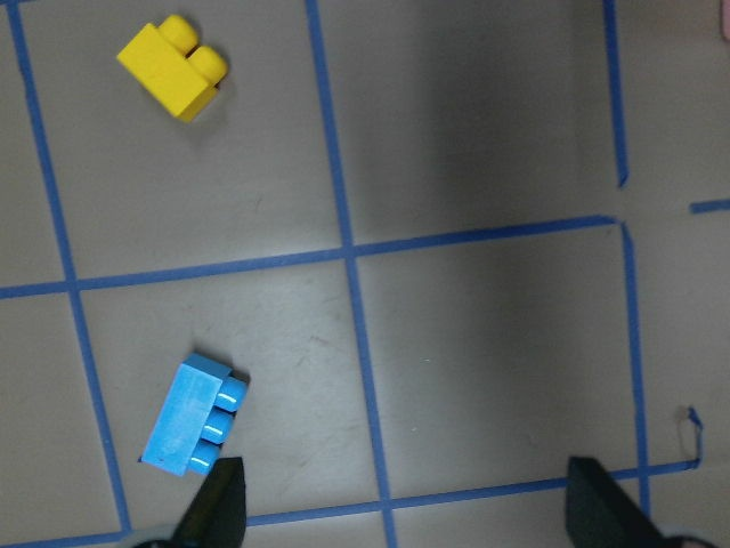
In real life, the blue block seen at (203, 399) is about 100 millimeters long.
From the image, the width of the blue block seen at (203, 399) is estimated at 59 millimeters.
